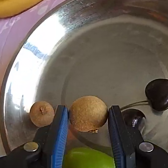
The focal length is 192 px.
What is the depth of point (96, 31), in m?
0.225
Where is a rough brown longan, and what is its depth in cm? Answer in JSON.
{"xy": [88, 113], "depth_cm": 11.5}
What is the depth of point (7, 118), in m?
0.182
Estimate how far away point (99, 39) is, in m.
0.220
